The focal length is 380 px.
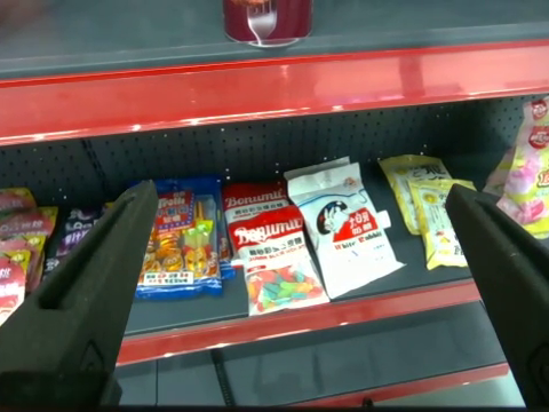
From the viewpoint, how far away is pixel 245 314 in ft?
1.859

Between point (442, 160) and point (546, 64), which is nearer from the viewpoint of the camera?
point (546, 64)

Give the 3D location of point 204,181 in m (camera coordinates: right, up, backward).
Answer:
(-0.134, 0.044, -0.698)

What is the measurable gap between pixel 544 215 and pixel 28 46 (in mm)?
758

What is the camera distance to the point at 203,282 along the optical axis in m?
0.569

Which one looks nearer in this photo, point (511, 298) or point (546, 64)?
point (511, 298)

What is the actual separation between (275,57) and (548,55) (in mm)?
209

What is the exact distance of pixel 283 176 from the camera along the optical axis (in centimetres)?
75.7

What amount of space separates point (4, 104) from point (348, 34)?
24.0cm

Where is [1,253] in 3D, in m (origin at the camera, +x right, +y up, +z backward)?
(-0.441, -0.077, -0.591)

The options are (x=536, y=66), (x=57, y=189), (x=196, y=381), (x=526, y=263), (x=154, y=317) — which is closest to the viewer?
(x=526, y=263)

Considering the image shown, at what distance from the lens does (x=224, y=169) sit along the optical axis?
0.722 meters

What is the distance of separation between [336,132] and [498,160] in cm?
38.0

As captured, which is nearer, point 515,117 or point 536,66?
point 536,66

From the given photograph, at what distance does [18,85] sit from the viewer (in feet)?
0.777

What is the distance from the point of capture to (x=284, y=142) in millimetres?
706

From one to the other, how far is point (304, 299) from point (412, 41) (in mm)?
415

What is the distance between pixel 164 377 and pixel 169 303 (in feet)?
1.312

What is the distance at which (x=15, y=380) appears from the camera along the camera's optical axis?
0.221 ft

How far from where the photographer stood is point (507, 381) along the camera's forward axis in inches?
38.04

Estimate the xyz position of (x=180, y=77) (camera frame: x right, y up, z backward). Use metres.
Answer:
(-0.063, 0.085, -0.248)

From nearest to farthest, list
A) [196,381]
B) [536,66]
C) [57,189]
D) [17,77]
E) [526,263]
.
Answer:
[526,263] < [17,77] < [536,66] < [57,189] < [196,381]

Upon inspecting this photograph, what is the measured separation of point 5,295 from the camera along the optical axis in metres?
0.560
